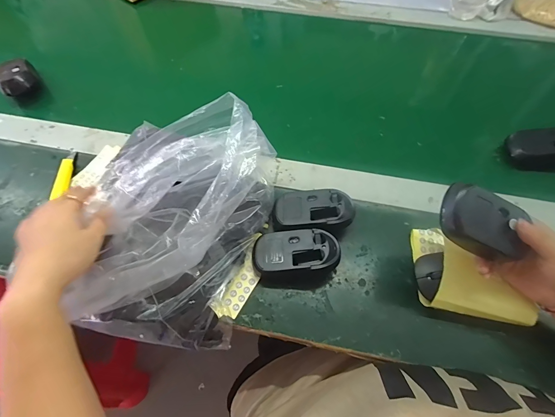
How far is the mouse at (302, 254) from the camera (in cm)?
36.6
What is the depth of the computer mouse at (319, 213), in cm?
39.3
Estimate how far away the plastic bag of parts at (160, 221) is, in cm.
35.4
